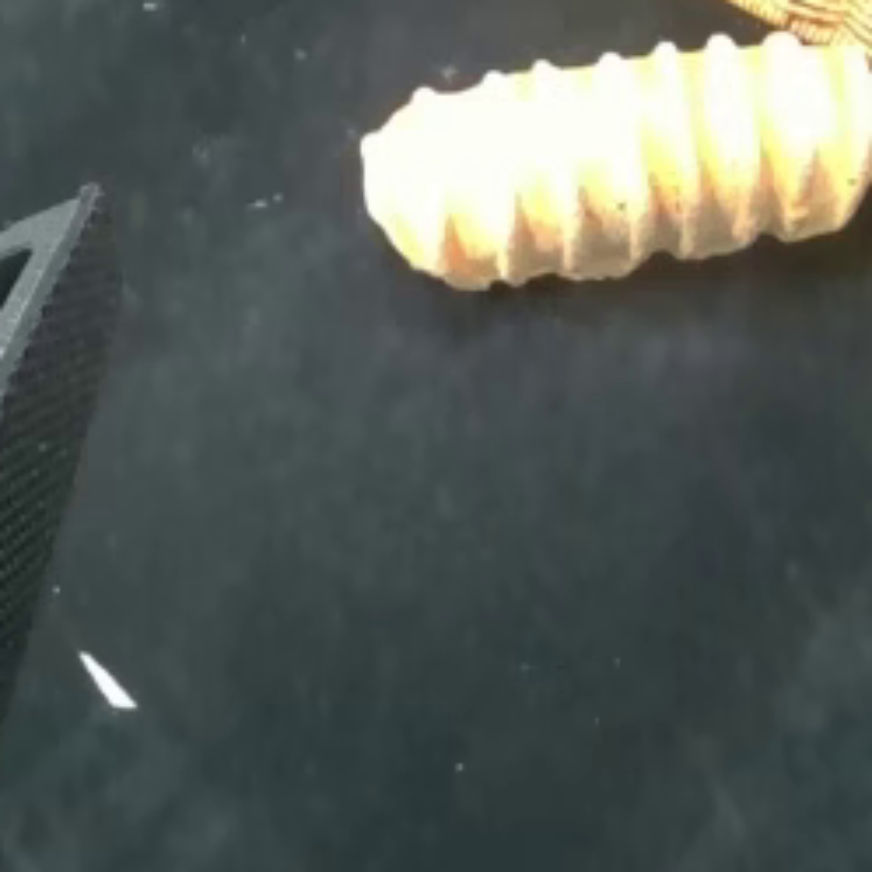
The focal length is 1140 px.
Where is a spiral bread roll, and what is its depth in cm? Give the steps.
Position in the image: (558, 173)
Endpoints: (610, 57), (640, 262)
Size in pixels = sqrt((640 - 610)^2 + (262 - 57)^2) = 207 px
Physical size: about 5.8 cm
Depth = focal length * physical size / size in pixels = 1140 * 5.8 / 207 = 31.9 cm
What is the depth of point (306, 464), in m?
0.32
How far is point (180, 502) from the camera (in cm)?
32.0
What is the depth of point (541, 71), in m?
0.33
